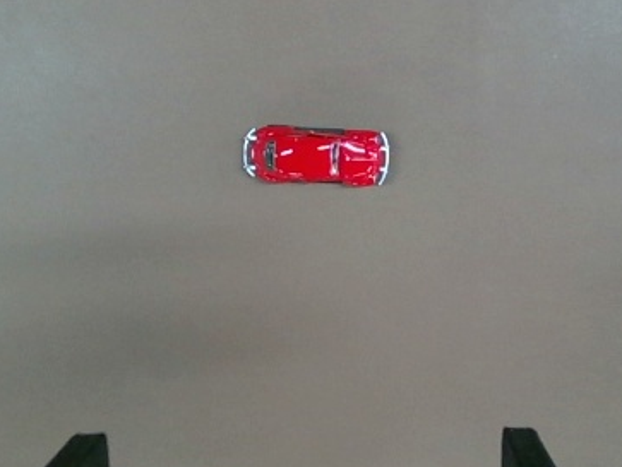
Locate the beetle and estimate the distance from the camera (centimeters).
=> <316, 156>, 51 cm
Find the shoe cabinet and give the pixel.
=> not visible
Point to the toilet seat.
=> not found
How far into the scene is the surface at <2, 332>, counting from the camera in centimeters? No need to be exact.
=> 58
The surface at <384, 19> from the surface at <568, 226>, distance in centimeters? No need to be exact.
=> 22
